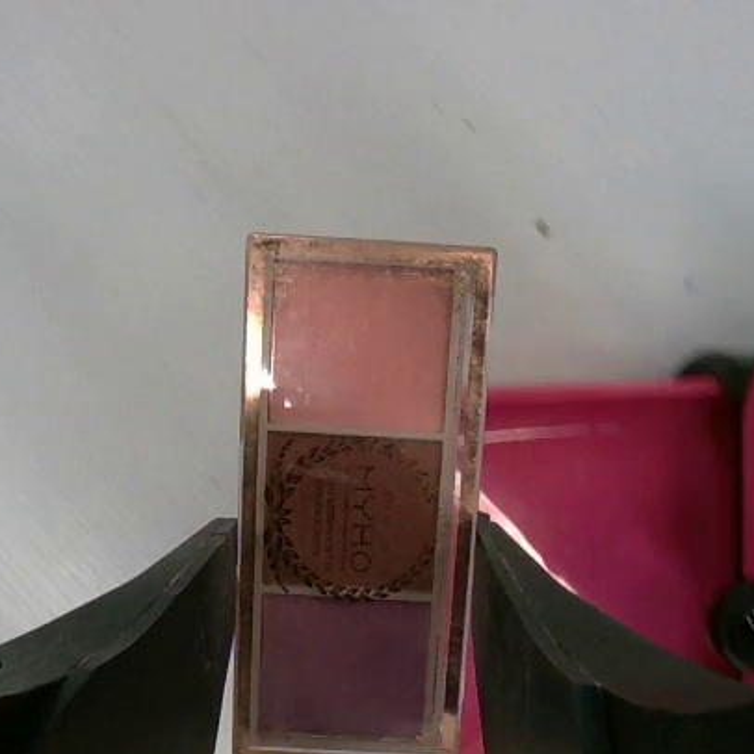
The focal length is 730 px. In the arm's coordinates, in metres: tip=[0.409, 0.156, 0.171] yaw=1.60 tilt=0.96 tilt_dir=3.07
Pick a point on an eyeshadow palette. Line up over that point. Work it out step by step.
Eyeshadow palette: at (363, 381)
Where the gripper would land: (356, 537)
Gap right in the picture ≈ 0.000 m
Gap up in the picture ≈ 0.030 m
Picture right, in the arm's axes = (cos(yaw), sin(yaw)) = (cos(1.60), sin(1.60)) = (-0.029, 1.000)
Picture up, in the arm's axes = (-sin(yaw), cos(yaw)) = (-1.000, -0.029)
Move = gap right * picture right + gap up * picture up = 0.000 * (-0.029, 1.000) + 0.030 * (-1.000, -0.029) = (-0.030, -0.001) m
New position = tip + move = (0.409, 0.156) + (-0.030, -0.001) = (0.379, 0.155) m
Length of the move = sqrt((-0.030)^2 + (-0.001)^2) = 0.030 m
Already lined up (within 0.02 m)? 0.030 >= 0.02, so no
